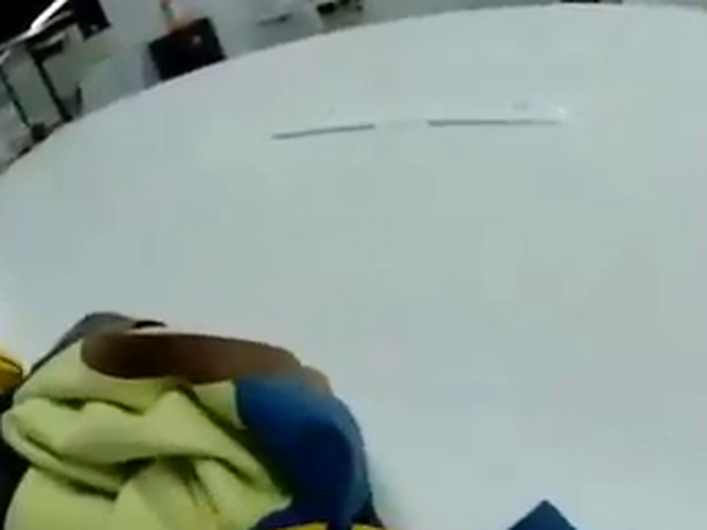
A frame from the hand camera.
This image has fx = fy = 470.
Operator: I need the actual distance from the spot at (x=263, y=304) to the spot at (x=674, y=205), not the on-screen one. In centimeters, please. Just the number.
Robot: 24.5
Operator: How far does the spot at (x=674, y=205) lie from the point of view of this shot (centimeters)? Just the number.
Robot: 23.0
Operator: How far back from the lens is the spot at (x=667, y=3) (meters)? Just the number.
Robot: 1.471
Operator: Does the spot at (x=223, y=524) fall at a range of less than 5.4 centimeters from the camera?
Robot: No
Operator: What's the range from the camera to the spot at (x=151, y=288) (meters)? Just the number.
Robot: 0.319
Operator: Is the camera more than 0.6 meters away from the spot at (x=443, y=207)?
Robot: No
